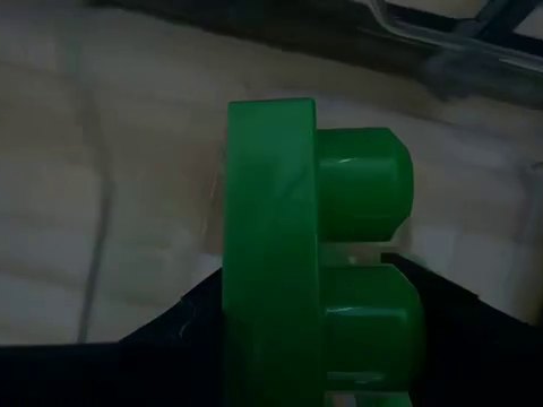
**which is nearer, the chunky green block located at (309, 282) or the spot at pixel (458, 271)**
the chunky green block located at (309, 282)

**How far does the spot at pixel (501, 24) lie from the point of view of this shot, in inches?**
approx. 4.8 in

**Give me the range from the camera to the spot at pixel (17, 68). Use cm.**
approx. 16.7 cm

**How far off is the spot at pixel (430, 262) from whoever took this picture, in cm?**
approx. 16.8 cm

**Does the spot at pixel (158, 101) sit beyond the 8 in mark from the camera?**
no

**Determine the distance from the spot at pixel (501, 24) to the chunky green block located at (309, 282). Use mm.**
approx. 116 mm

